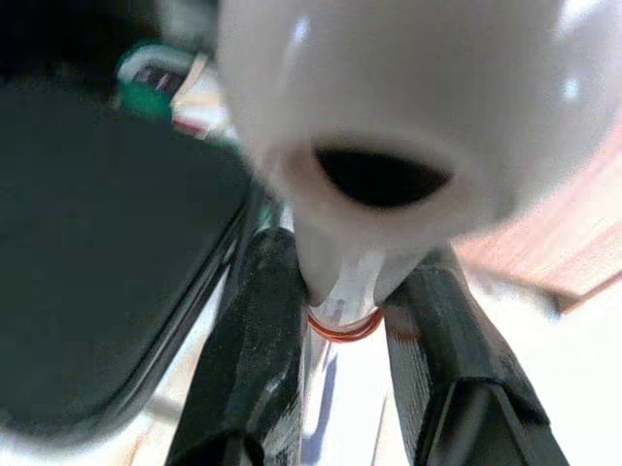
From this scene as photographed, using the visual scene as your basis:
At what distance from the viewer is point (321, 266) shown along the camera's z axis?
0.066 m

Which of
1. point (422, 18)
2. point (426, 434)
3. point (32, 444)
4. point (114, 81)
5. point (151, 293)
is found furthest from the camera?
point (114, 81)

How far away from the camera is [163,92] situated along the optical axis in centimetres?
79.6

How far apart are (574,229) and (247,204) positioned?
638mm

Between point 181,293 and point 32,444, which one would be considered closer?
point 32,444

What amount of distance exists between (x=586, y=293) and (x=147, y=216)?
917mm

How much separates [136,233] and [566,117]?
396mm

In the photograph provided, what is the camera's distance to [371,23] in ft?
0.135

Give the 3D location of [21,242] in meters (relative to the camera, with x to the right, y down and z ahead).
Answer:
(-0.261, 0.008, 0.347)

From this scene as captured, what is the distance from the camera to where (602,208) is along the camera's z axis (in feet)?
2.278

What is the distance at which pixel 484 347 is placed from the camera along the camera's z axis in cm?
6.0

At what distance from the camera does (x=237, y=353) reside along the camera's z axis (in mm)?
60

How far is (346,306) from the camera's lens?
0.265ft

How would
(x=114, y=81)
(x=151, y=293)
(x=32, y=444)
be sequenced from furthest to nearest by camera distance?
(x=114, y=81), (x=151, y=293), (x=32, y=444)

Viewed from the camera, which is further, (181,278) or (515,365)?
(181,278)

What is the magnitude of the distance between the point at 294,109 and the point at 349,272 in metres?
0.027

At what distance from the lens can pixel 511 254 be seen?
832 mm

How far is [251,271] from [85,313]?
0.310 meters

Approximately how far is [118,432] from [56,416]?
47 mm

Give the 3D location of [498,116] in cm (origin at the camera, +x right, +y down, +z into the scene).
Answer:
(2.0, -1.3, 4.4)

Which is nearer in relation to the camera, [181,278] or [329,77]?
[329,77]

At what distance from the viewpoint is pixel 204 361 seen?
0.199ft

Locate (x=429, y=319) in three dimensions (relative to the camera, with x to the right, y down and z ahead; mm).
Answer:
(19, 14, 65)
